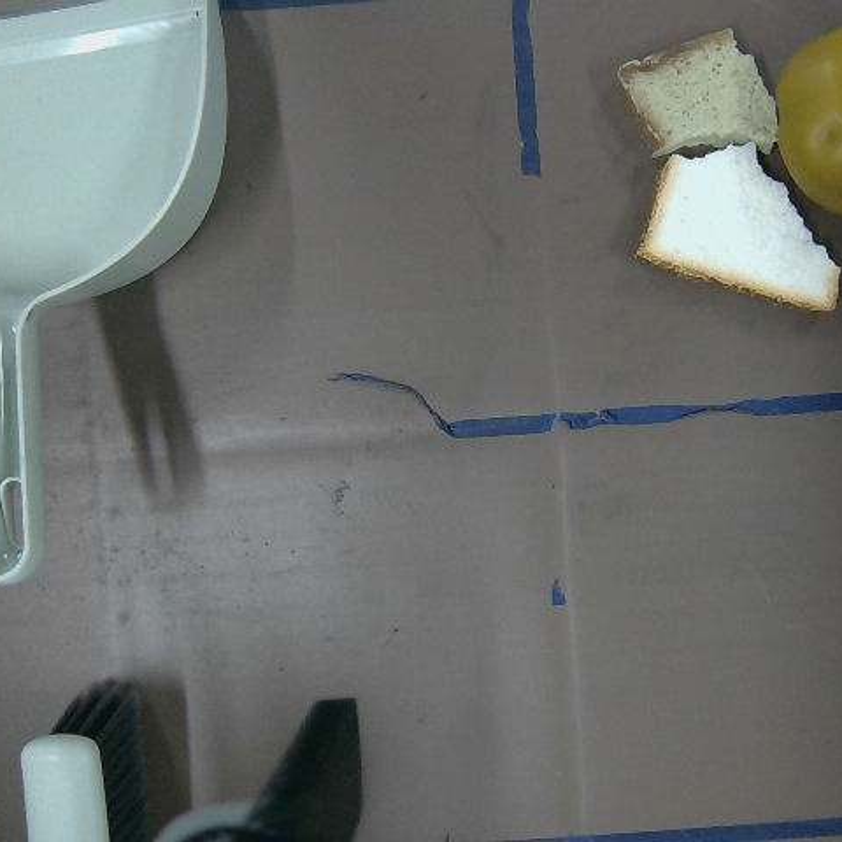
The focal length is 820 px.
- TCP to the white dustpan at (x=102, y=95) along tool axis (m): 0.299
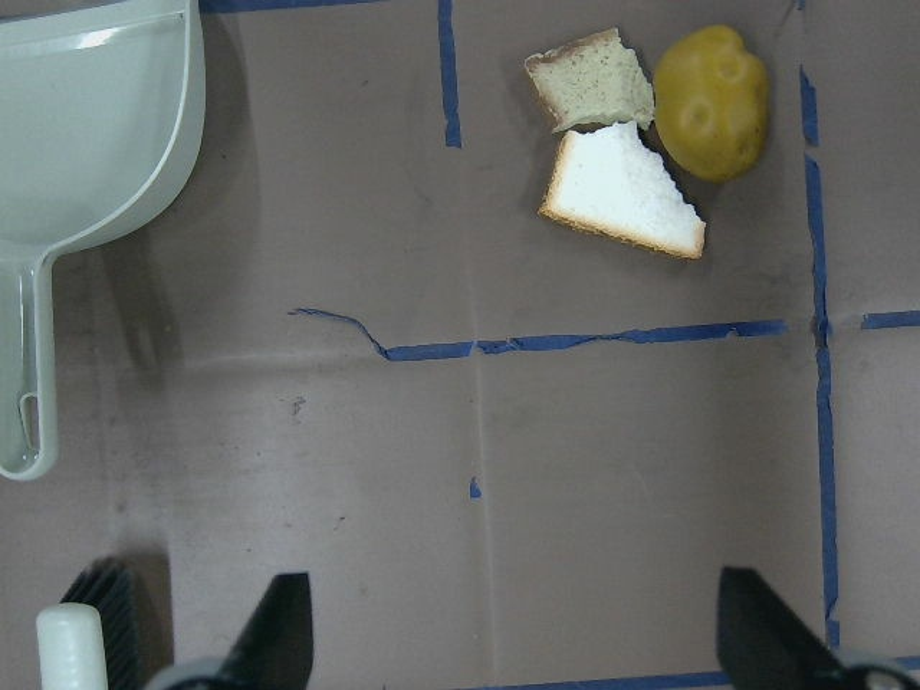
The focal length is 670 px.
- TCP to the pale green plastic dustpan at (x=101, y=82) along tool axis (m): 0.302
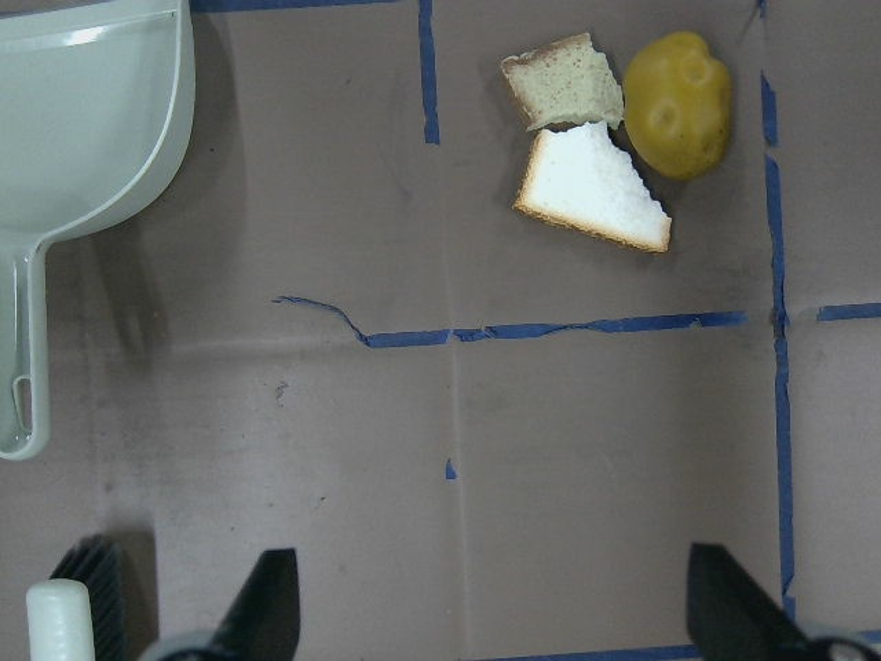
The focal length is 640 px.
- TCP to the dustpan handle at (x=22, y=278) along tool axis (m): 0.228
